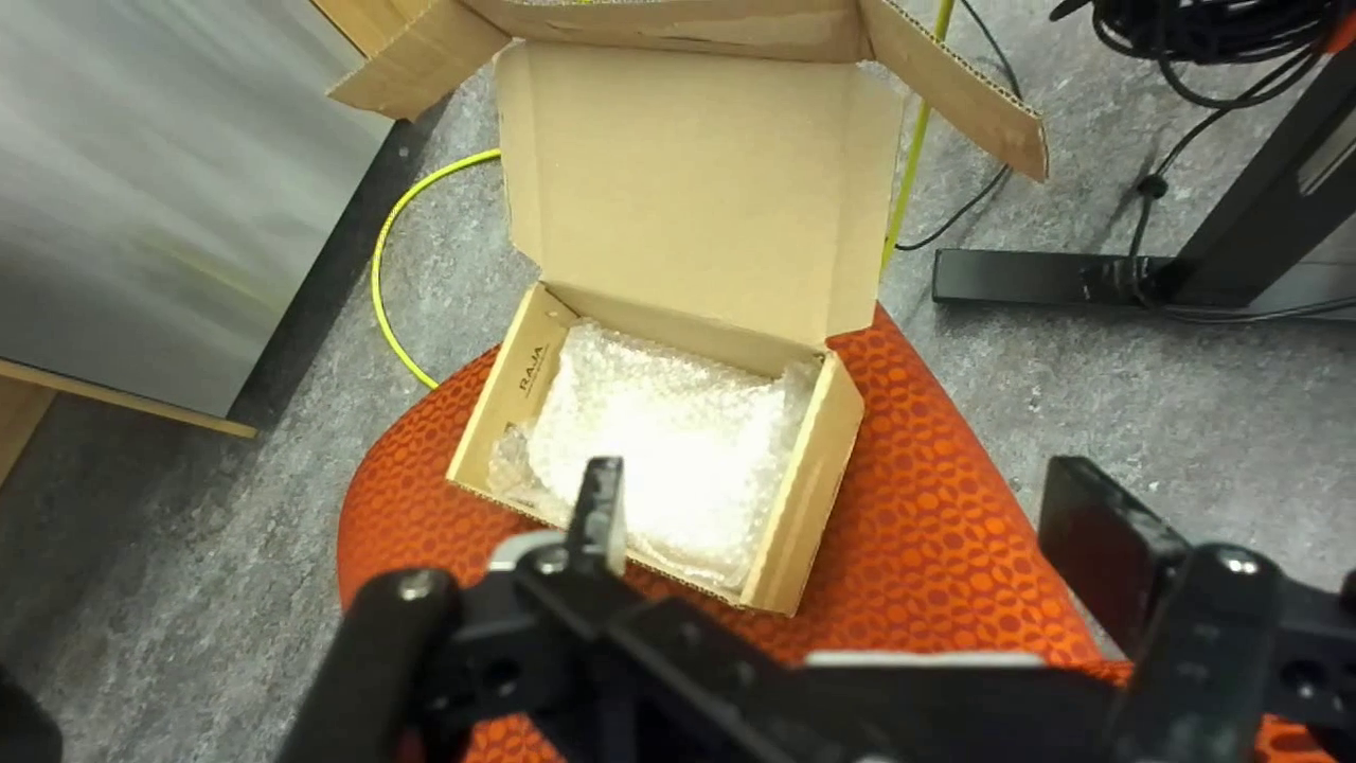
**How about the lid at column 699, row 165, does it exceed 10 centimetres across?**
yes

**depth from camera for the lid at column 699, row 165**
44.2 centimetres

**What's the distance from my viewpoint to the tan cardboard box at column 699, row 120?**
43.0 centimetres

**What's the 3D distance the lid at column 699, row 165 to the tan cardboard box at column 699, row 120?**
2.5 centimetres

